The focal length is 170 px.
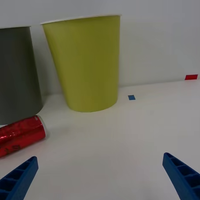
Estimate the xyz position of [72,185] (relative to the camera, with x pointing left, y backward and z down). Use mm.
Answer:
(41, -250, 129)

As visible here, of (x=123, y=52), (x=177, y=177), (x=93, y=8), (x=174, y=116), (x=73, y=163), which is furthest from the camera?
(x=123, y=52)

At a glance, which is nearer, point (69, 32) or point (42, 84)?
point (69, 32)

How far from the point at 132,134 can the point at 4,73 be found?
0.32 m

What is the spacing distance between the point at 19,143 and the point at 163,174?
0.27 metres

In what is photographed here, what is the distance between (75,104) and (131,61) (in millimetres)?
259

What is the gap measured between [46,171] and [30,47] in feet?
1.04

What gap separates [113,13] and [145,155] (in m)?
0.43

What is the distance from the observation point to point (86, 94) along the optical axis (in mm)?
439

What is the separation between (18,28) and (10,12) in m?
0.17

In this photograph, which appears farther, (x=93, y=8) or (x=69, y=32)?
(x=93, y=8)

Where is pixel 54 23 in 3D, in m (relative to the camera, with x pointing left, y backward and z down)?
(0.097, -0.370, -0.162)

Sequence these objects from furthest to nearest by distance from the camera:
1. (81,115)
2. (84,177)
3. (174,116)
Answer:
(81,115)
(174,116)
(84,177)

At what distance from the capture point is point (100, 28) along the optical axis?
37.3cm

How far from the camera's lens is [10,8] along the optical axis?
1.650 feet

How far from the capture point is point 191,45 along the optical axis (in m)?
0.57

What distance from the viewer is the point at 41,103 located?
51.3 cm

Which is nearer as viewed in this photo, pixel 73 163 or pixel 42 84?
pixel 73 163

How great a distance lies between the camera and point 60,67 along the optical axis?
431mm

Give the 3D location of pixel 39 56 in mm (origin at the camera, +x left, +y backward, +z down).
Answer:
(198, -565, -142)

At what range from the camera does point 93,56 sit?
0.40 metres

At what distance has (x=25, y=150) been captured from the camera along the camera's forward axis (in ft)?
1.11

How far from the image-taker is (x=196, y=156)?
0.28 metres
